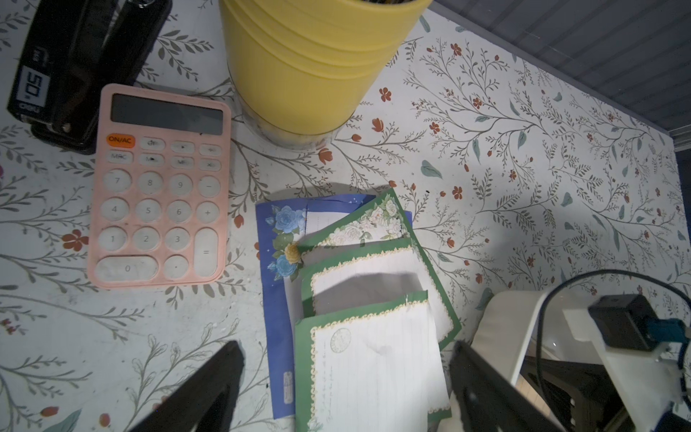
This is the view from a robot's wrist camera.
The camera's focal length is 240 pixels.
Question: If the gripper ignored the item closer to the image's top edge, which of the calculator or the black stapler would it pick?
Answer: the calculator

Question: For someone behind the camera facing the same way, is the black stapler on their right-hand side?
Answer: no

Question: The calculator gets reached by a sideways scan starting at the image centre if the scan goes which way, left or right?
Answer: left

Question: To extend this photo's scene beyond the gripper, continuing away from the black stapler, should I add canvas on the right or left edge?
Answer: right

